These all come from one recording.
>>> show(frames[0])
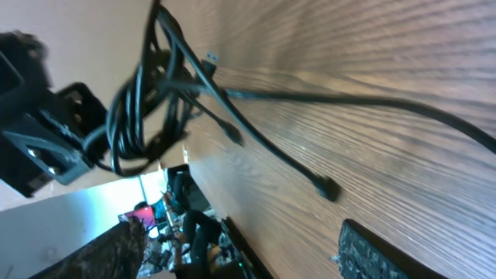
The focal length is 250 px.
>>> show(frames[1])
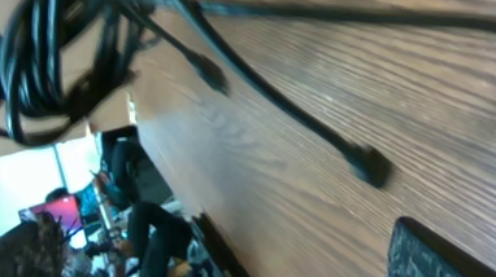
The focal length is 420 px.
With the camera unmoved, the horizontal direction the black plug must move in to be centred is left.
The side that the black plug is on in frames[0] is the right.
